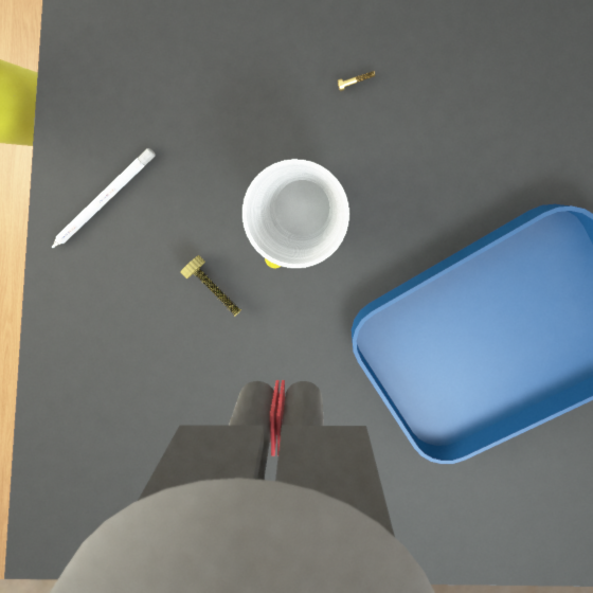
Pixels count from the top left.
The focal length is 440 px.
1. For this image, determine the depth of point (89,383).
48.0 cm
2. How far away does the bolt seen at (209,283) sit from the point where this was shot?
42.4 cm
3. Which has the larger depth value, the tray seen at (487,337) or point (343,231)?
the tray seen at (487,337)
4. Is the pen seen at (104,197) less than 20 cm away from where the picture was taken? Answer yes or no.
no
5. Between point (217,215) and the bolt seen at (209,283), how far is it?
6.5 cm
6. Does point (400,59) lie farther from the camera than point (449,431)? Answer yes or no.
no
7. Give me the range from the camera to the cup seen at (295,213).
41.0 cm
